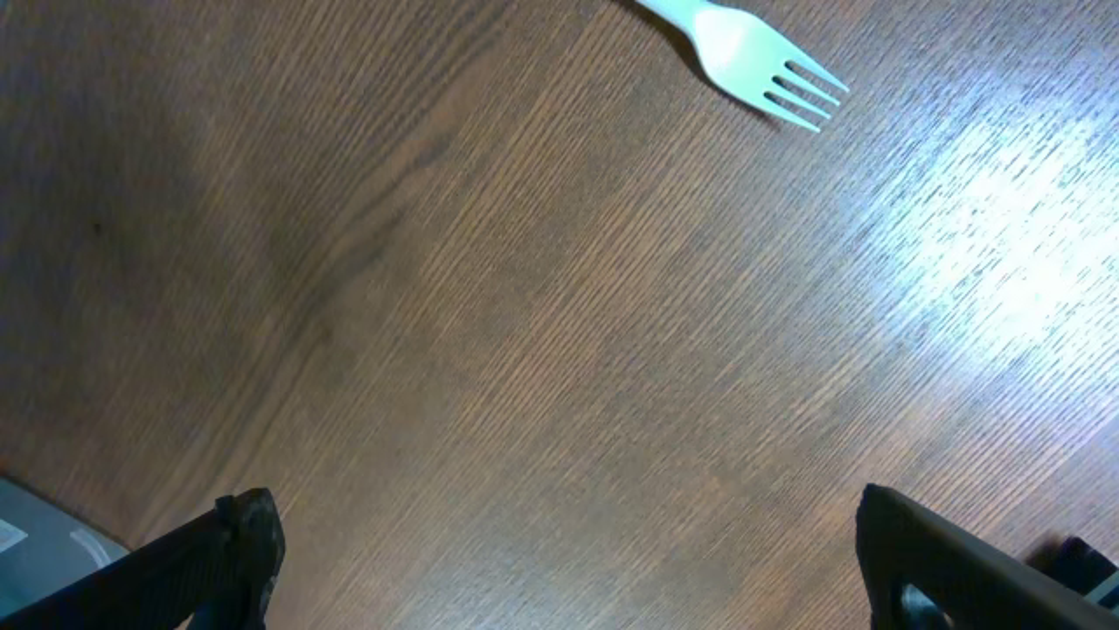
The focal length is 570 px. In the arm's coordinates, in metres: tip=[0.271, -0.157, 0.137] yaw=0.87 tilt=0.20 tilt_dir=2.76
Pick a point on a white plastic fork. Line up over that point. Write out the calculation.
White plastic fork: at (747, 55)
Where the gripper would land: (578, 313)
Gap right in the picture ≈ 0.060 m
Gap up in the picture ≈ 0.099 m
Picture right, in the arm's axes = (cos(yaw), sin(yaw)) = (cos(0.87), sin(0.87)) = (0.645, 0.764)
Picture up, in the arm's axes = (-sin(yaw), cos(yaw)) = (-0.764, 0.645)
Move = gap right × picture right + gap up × picture up = 0.060 × (0.645, 0.764) + 0.099 × (-0.764, 0.645) = (-0.037, 0.110) m
Goal = tip + move = (0.271, -0.157) + (-0.037, 0.110) = (0.234, -0.047) m
Length of the move = √((-0.037)² + 0.110²) = 0.116 m
Lined up before the move (within 0.02 m)? 0.116 ≥ 0.02, so no
